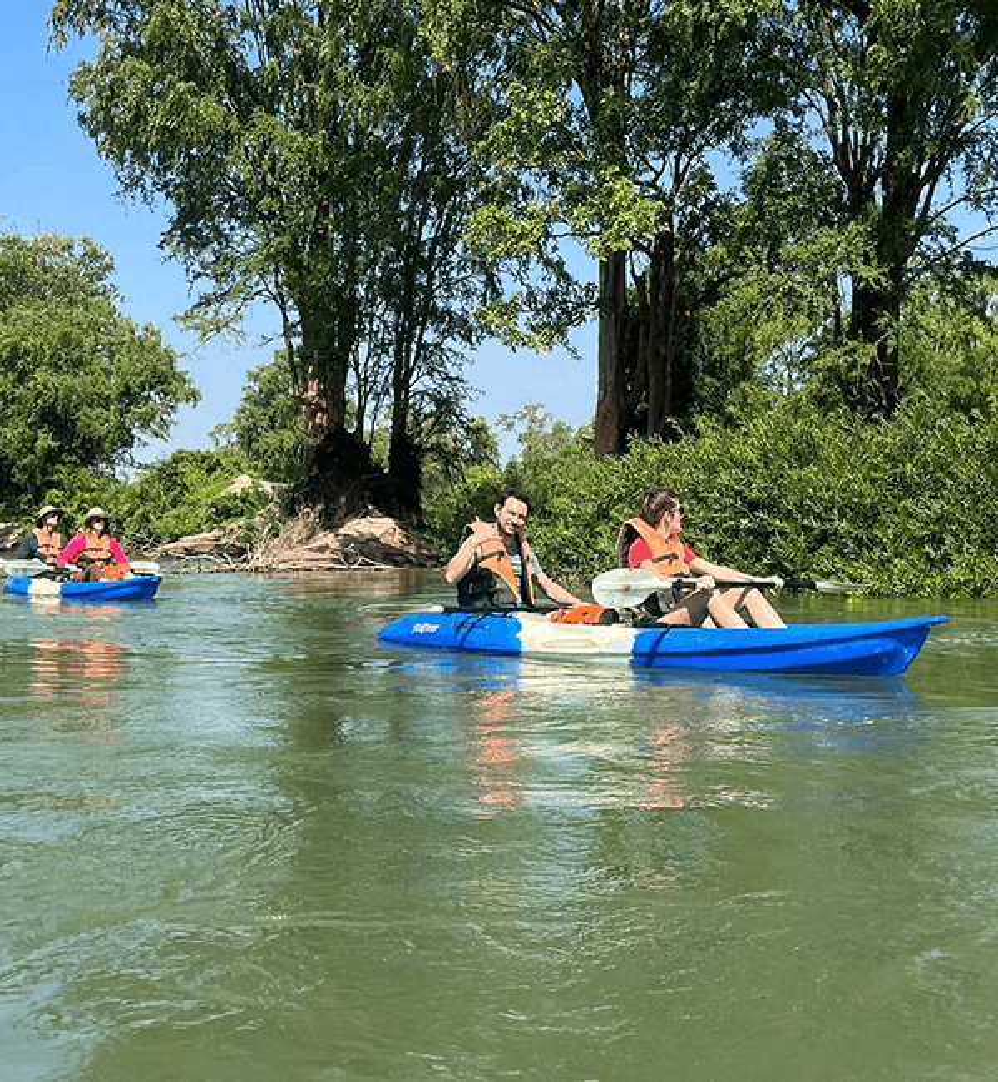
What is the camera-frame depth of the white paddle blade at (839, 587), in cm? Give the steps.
Edge pixels: (814, 584), (864, 589)
Real size parallel to the image plane ≈ 40.8 cm
Size in the image = sqrt((864 - 814)^2 + (589 - 584)^2) = 50 px
Focal length ≈ 1500 px
Distance from the camera = focal length * real size / size in the image = 1500 * 40.8 / 50 = 1224.0 cm
